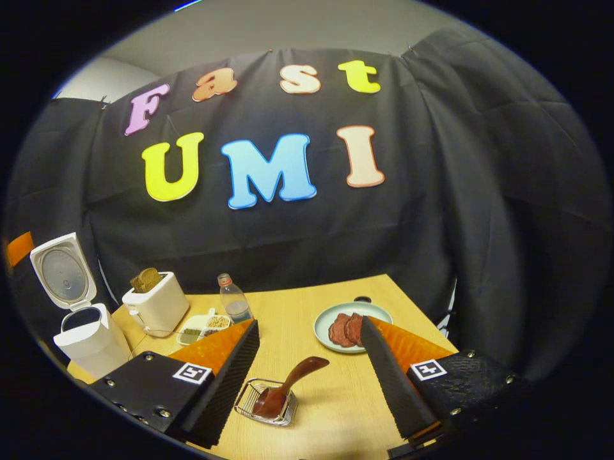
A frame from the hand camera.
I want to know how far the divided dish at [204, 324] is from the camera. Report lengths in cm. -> 51
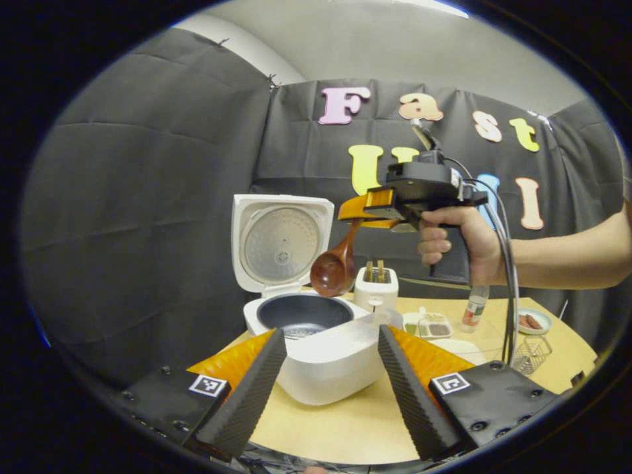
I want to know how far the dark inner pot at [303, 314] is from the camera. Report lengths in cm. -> 51
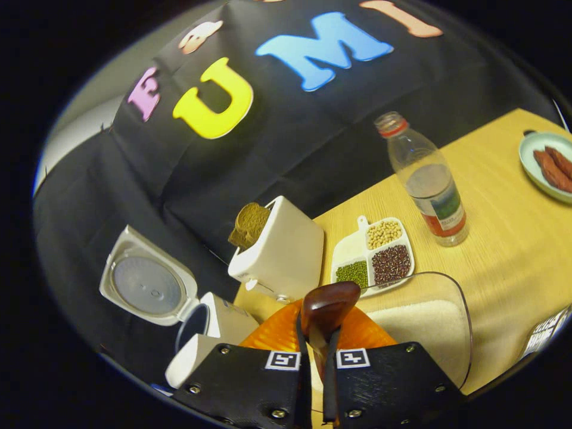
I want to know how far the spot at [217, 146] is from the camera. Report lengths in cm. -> 63
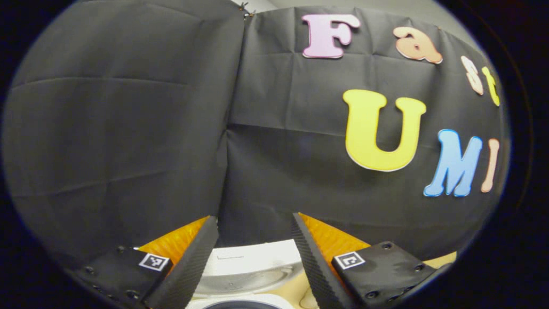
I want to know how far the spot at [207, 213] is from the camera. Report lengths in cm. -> 79
